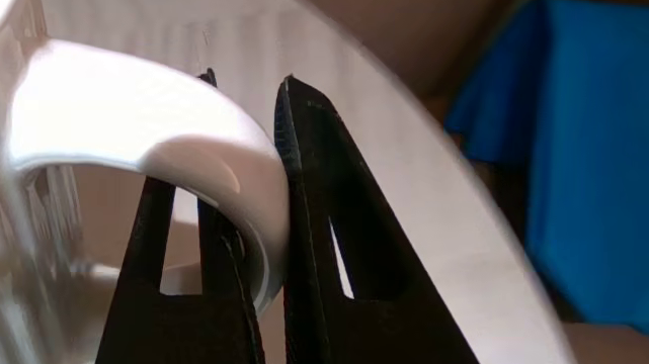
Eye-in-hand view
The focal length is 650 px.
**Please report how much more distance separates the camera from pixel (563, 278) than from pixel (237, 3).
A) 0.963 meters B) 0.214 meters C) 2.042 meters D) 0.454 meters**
B)

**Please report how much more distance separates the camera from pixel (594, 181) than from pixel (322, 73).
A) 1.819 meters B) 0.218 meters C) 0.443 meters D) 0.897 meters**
B)

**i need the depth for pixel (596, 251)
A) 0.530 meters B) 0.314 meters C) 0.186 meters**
A)

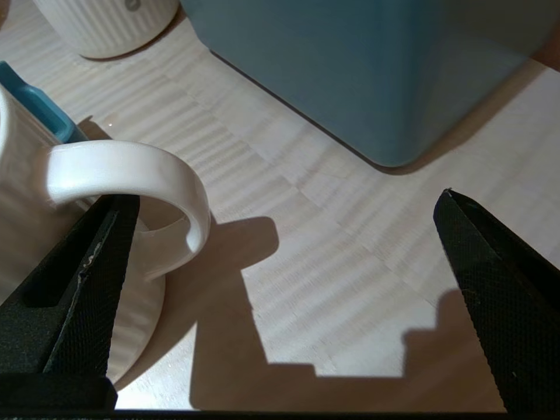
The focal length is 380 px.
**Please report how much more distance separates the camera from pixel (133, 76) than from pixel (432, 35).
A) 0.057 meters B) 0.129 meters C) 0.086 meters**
B)

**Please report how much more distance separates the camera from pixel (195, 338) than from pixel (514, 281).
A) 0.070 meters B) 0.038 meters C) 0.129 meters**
A)

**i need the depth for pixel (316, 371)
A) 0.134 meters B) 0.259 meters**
A)

